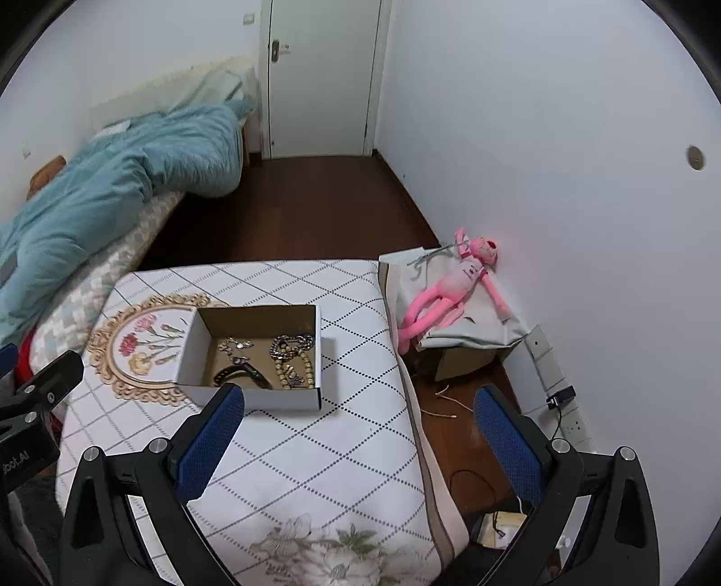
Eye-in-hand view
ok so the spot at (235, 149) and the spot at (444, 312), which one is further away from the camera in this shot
the spot at (235, 149)
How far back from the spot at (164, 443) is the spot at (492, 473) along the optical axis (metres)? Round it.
approximately 0.59m
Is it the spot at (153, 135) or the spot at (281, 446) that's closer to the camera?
the spot at (281, 446)
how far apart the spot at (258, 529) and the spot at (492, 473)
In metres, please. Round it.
approximately 0.71m
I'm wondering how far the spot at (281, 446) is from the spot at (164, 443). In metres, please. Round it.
approximately 0.27m
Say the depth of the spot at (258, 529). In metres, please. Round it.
approximately 0.23m
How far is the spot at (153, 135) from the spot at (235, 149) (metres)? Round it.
approximately 0.47m
